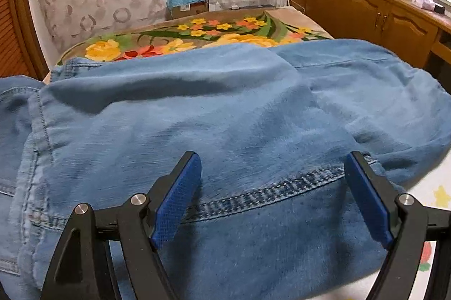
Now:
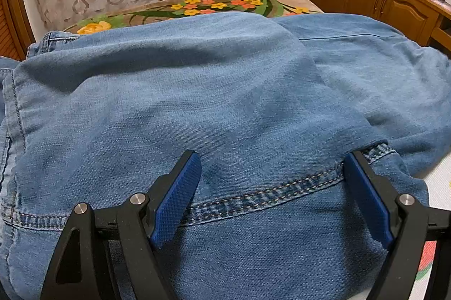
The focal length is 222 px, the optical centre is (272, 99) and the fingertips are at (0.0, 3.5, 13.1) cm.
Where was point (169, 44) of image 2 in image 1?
[185, 75]
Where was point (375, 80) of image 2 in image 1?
[365, 102]
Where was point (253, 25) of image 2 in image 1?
[256, 57]
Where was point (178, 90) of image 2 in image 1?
[192, 113]
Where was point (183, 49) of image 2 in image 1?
[197, 80]
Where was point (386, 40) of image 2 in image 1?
[379, 63]
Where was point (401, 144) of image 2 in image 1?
[384, 159]
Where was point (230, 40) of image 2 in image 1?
[236, 72]
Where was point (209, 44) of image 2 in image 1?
[219, 76]
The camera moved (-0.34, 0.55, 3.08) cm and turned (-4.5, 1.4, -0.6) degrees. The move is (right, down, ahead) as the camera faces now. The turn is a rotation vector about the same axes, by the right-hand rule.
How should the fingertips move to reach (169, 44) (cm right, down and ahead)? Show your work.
In image 1: (185, 75)
Lens distortion: too large to triangulate
Depth by eye ≈ 15.1 cm
Right of the camera ≈ -7.8 cm
Down from the camera ≈ -4.2 cm
Offset = (right, down, depth) - fingertips = (-7.8, -4.2, 15.1) - (0.0, 3.5, 13.1) = (-7.8, -7.7, 2.0) cm
Would closing now pinch that exact spot? no
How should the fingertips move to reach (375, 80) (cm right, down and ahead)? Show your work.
In image 1: (365, 102)
Lens distortion: too large to triangulate
Depth by eye ≈ 19.2 cm
Right of the camera ≈ 9.7 cm
Down from the camera ≈ -1.8 cm
Offset = (right, down, depth) - fingertips = (9.7, -1.8, 19.2) - (0.0, 3.5, 13.1) = (9.7, -5.3, 6.1) cm
Would closing now pinch that exact spot? no
